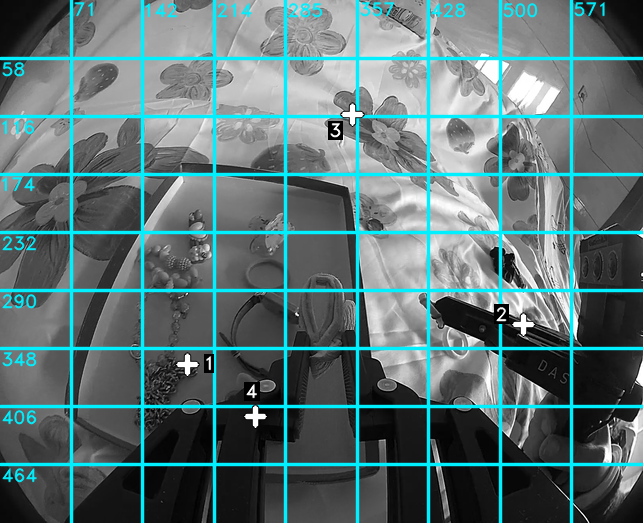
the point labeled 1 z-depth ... 15.1 cm
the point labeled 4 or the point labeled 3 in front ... the point labeled 4
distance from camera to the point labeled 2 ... 15.0 cm
